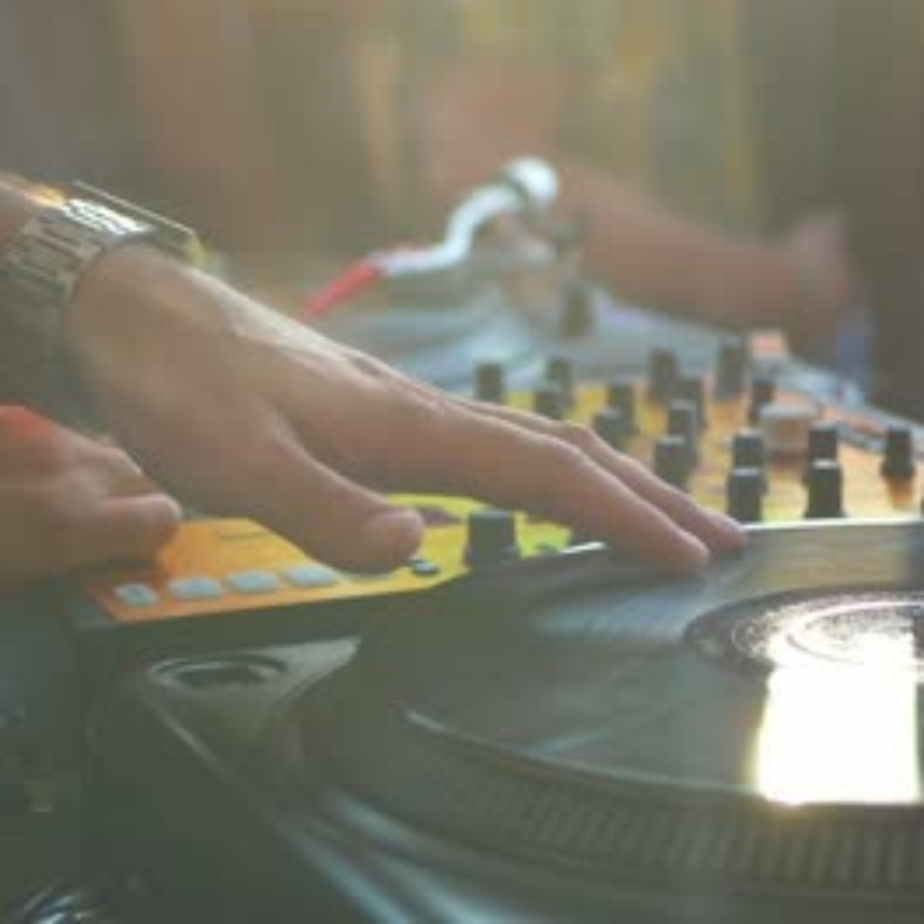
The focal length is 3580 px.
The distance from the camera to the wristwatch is 39.8 inches.
